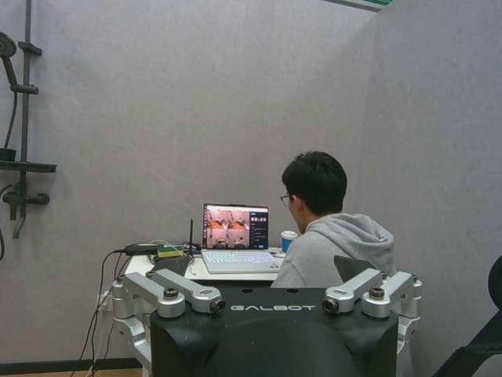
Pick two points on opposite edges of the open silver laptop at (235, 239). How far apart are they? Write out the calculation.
Actual size ~ 34.1 cm
Endpoints: (202, 239), (267, 239)
Size in pixels = 267 - 202 = 65 px
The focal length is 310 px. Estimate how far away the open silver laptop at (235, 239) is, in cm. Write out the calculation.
Distance = focal length * actual size / size in pixels = 310 * 34.1 / 65 = 162.6 cm
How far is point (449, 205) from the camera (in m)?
1.229
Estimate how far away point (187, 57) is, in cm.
163.0
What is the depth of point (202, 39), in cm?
163.5
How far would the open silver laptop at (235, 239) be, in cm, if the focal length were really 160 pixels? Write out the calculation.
Distance = focal length * actual size / size in pixels = 160 * 34.1 / 65 = 83.9 cm
